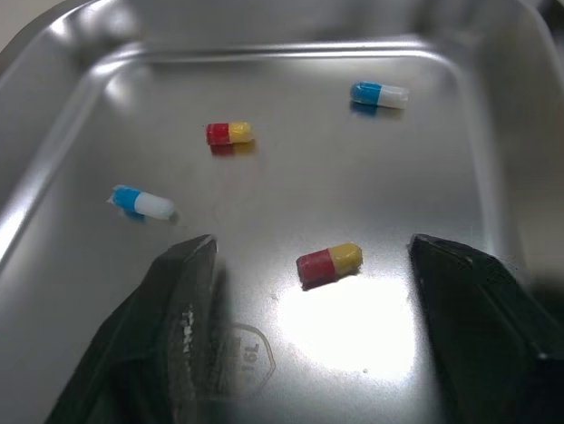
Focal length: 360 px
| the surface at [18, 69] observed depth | 14.7 cm. |
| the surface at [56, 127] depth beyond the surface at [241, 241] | 3.6 cm. |
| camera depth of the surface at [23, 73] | 14.8 cm. |
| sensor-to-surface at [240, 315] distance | 10.3 cm. |
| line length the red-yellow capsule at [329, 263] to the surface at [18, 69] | 14.9 cm. |
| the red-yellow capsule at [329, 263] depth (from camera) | 10.2 cm. |
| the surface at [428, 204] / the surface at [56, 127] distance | 15.1 cm. |
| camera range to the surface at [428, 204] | 11.4 cm. |
